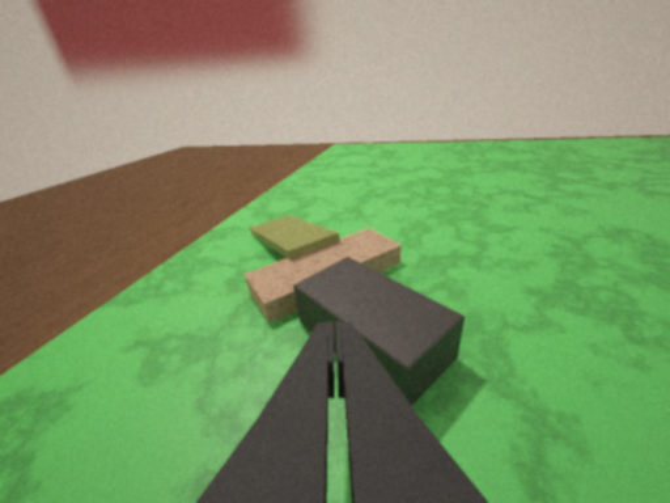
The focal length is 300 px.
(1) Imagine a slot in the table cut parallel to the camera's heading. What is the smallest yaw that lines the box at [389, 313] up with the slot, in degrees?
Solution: 38 deg
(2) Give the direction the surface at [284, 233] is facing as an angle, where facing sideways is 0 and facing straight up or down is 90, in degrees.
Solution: 80 deg
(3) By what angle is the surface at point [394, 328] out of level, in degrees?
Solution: 0 deg
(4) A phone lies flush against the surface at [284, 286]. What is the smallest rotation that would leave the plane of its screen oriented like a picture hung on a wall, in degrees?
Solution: 89 deg
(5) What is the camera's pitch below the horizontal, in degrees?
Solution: 30 deg
